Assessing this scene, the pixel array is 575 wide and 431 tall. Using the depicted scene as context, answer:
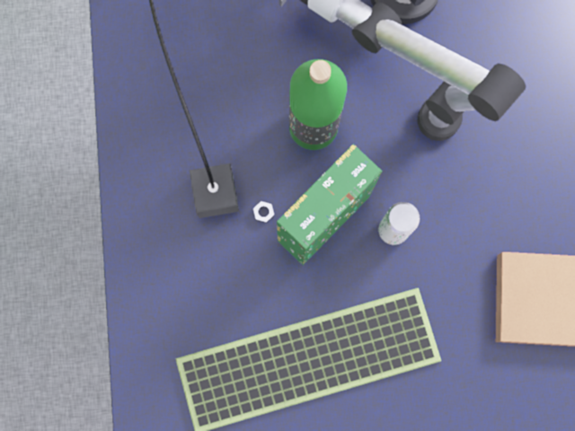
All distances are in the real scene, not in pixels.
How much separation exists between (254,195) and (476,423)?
548 millimetres

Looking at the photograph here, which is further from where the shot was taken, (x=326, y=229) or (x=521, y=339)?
(x=521, y=339)

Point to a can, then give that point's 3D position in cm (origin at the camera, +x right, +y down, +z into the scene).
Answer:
[399, 223], at (18.1, 1.2, 147.6)

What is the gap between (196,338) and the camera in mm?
1577

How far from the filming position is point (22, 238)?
2.55 metres

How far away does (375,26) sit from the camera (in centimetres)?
152.7

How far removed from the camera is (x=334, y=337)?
156.2 centimetres

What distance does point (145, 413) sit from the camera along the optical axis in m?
1.56

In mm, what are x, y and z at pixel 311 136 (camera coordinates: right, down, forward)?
(40, -133, 1543)

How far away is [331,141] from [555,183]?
1.334ft

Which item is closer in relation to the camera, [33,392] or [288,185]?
[288,185]

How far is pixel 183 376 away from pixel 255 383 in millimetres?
123

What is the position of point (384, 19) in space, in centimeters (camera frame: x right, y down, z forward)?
(16.3, -32.8, 152.9)

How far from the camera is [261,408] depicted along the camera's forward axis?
60.69 inches

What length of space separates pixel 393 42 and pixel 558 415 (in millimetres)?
690

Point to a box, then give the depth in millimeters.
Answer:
(327, 204), 1396 millimeters

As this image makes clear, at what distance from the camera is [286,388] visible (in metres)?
1.55

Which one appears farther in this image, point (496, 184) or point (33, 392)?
point (33, 392)

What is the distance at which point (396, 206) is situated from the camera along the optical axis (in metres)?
1.48
